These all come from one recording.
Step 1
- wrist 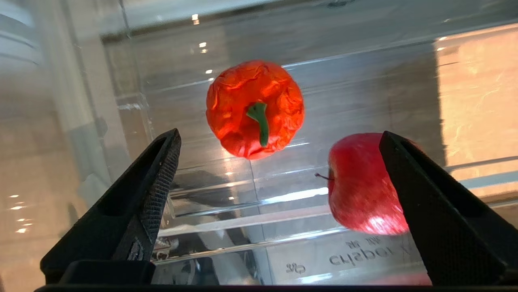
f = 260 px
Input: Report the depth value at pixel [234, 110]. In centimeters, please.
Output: 17.4 cm
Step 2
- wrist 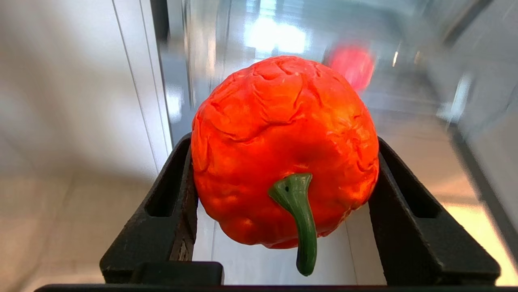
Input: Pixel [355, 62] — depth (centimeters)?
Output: 38.1 cm
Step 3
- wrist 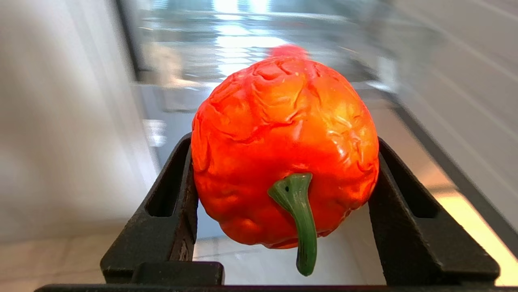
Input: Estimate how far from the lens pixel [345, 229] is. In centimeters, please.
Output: 123.6 cm
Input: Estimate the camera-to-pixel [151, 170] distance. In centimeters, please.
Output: 91.6 cm
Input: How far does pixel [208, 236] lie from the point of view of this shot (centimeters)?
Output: 115.9 cm
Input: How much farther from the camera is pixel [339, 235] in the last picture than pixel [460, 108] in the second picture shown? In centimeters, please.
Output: 75.0 cm
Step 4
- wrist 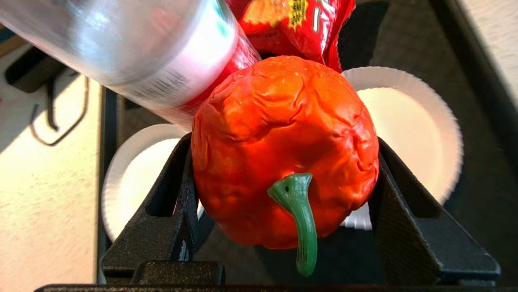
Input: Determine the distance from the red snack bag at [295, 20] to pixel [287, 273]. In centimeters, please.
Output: 16.6 cm
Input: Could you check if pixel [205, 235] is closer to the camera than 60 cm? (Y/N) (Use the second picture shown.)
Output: N
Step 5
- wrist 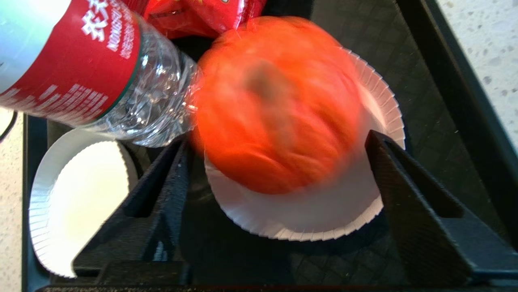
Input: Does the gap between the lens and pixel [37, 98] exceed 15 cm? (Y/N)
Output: N
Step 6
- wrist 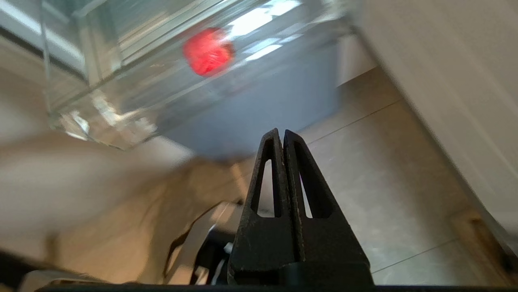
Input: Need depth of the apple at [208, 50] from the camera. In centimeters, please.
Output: 41.6 cm
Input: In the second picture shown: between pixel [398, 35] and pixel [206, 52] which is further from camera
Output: Pixel [398, 35]
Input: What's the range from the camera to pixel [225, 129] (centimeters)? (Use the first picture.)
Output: 17.7 cm
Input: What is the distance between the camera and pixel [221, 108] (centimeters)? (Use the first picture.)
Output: 17.5 cm
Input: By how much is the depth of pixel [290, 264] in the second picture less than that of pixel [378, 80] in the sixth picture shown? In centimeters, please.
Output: 17.3 cm
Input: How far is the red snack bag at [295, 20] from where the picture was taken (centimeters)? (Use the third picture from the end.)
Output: 16.4 cm
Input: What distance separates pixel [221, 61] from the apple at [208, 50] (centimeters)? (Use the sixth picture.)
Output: 3.0 cm
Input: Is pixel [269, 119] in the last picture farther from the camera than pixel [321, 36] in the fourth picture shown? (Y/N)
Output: Y
